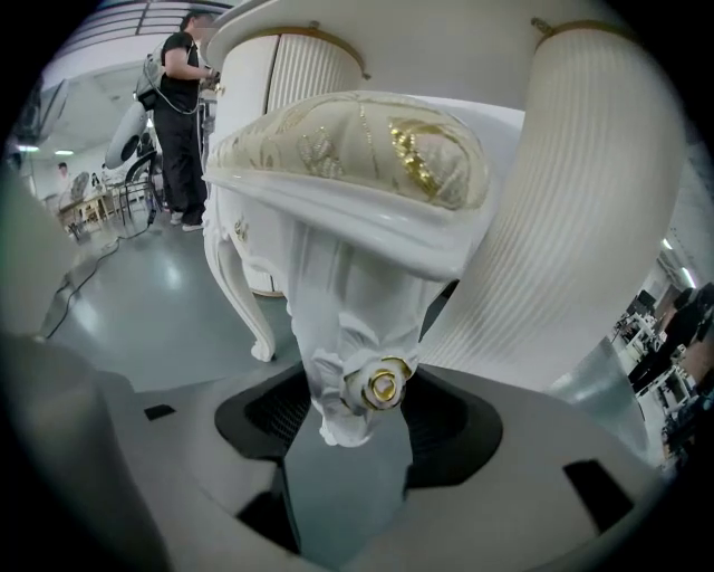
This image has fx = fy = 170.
[request] Determine whether the surface at x=254, y=280 is positioned farther from the camera than the surface at x=247, y=337.
[reply] yes
[request] What's the front-to-back distance from the surface at x=256, y=284 to the surface at x=203, y=257, relative to the camera? Answer in m.
[reply] About 0.112 metres.
[request] how far is the surface at x=203, y=257 from the surface at x=247, y=337 in real life
Answer in m.
[reply] About 0.507 metres apart.
